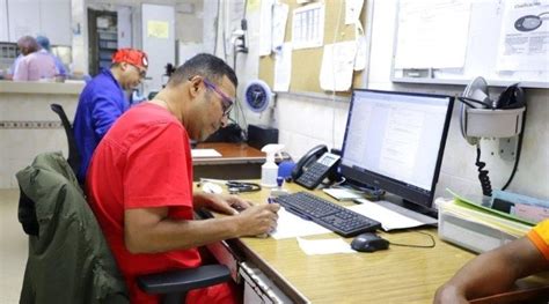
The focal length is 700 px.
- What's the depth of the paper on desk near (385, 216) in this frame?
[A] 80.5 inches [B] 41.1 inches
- A
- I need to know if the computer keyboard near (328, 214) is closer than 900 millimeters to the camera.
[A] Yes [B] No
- B
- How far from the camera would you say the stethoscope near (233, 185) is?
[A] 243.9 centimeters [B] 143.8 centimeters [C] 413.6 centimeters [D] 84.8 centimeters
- A
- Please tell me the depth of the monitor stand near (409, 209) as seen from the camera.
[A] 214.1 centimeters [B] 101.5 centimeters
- A
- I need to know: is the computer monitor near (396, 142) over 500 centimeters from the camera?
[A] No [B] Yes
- A
